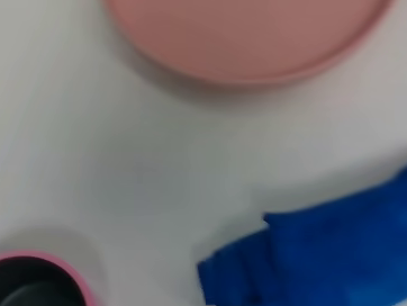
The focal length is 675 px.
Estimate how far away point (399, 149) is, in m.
0.45
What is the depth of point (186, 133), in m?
0.46
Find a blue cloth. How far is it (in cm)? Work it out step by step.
Position in the image: (374, 256)
Edges: (354, 193), (403, 299)
Apparent size = sqrt((403 - 354)^2 + (299 - 193)^2) = 117 px
Physical size: about 6.5 cm
Distance = focal length * physical size / apparent size = 675 * 6.5 / 117 = 37.5 cm
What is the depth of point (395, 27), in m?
0.47
